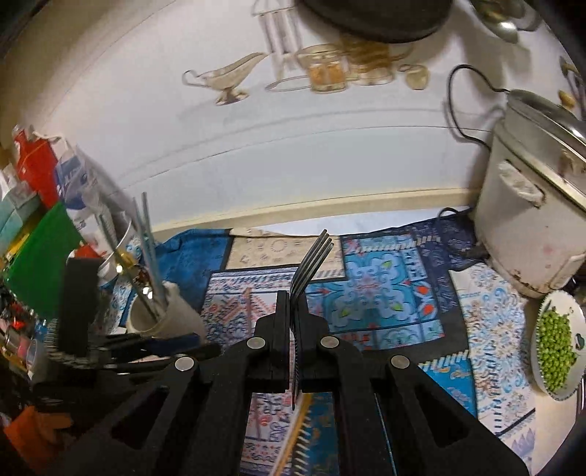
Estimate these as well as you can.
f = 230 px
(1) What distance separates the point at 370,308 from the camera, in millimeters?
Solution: 288
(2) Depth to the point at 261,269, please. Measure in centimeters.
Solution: 38.5
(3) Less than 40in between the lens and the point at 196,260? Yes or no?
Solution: yes
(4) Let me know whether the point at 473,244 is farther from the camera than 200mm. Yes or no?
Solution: yes
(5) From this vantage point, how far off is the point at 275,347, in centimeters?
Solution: 7.8
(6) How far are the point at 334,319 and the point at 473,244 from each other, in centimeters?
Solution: 27.9
